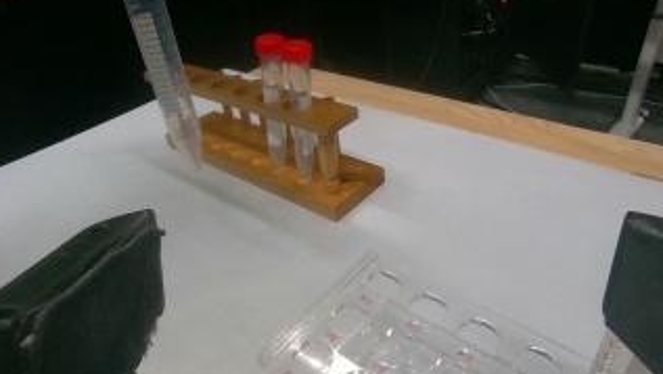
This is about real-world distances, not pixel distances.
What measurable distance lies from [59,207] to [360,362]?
14.24 inches

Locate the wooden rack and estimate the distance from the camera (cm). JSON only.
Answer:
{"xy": [281, 147], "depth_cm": 38.5}

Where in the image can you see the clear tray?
(436, 370)

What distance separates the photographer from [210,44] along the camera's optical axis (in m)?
1.409

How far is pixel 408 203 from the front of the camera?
0.372 m

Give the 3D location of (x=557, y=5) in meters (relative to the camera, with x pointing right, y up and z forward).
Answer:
(0.797, 0.641, 1.609)

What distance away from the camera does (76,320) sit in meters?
0.061

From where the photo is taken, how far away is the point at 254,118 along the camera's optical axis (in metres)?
0.516

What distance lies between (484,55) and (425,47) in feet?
1.375

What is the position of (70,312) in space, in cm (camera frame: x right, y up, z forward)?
(-3.5, -1.7, 5.9)

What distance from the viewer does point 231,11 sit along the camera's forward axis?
57.36 inches

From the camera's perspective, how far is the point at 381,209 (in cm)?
36.9

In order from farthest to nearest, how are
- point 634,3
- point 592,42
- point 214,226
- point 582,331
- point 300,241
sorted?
point 592,42 → point 634,3 → point 214,226 → point 300,241 → point 582,331

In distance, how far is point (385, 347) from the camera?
0.181 m

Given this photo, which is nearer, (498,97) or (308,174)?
(308,174)

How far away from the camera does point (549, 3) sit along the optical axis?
1690 millimetres

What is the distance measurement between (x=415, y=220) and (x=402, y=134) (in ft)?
0.456

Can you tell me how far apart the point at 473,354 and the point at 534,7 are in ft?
6.507

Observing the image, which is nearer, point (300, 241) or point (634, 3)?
point (300, 241)
